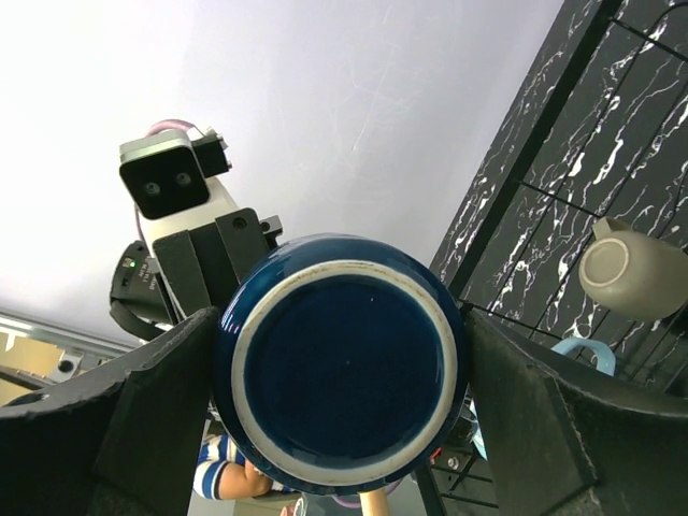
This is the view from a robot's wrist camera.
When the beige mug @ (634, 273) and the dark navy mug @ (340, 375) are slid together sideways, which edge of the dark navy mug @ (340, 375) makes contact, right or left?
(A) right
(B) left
A
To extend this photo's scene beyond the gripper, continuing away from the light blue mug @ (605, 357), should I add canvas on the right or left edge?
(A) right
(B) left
B
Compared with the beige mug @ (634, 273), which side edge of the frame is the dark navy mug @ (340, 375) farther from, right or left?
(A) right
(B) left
A
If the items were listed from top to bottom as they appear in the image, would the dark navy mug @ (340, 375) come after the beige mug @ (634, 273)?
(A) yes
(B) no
A
